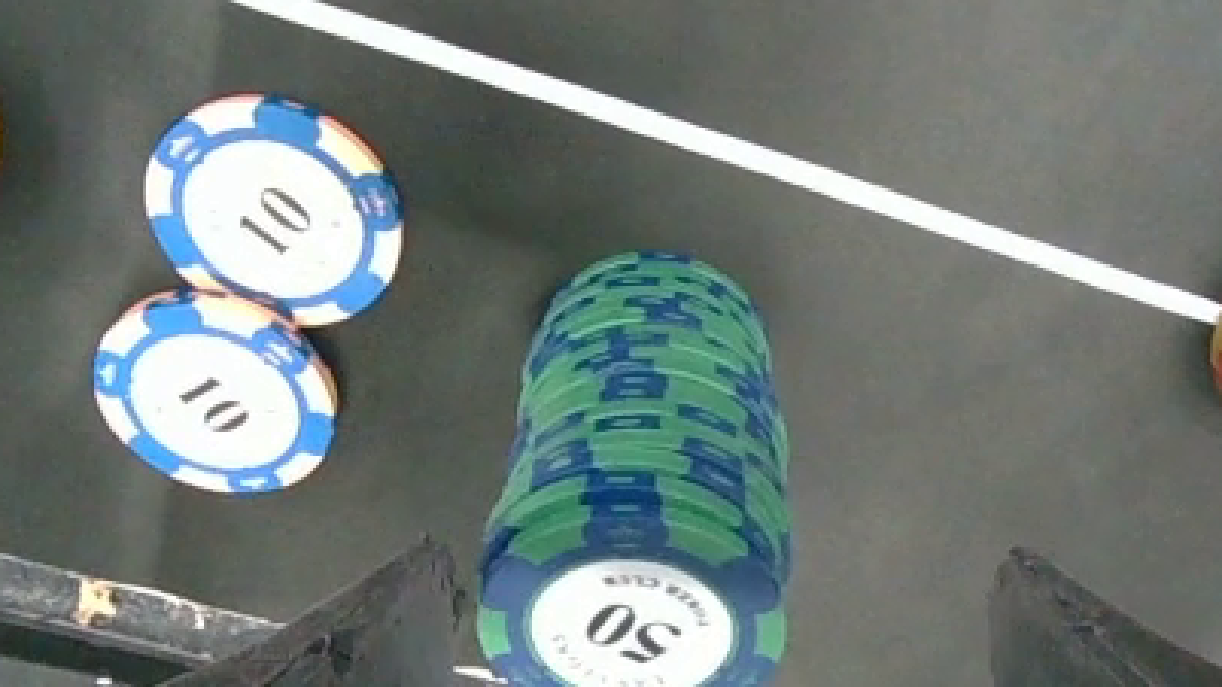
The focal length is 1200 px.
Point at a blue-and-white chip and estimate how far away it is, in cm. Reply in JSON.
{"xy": [272, 202], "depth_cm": 18.7}
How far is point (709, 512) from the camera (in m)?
0.15
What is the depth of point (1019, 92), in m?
0.18
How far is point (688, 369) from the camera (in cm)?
16.5
